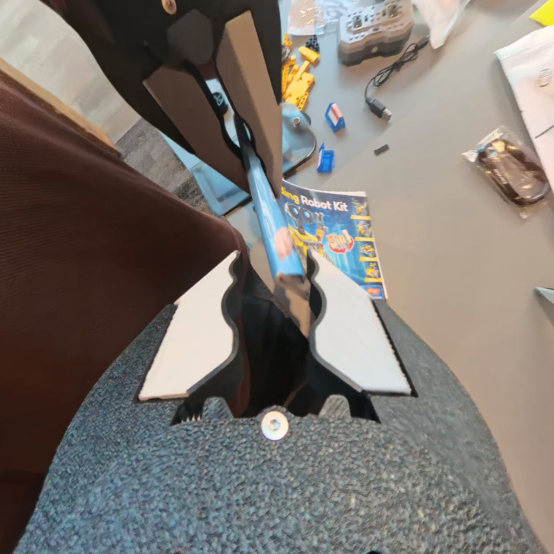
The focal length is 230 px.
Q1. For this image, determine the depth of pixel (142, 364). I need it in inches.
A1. 2.7

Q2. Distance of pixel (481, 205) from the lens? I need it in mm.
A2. 243

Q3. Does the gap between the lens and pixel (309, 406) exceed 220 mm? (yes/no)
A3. Yes.

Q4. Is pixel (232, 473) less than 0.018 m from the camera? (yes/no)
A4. No.

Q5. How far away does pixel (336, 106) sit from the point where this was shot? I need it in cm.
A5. 35.3

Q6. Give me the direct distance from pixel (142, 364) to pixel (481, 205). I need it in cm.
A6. 32.4

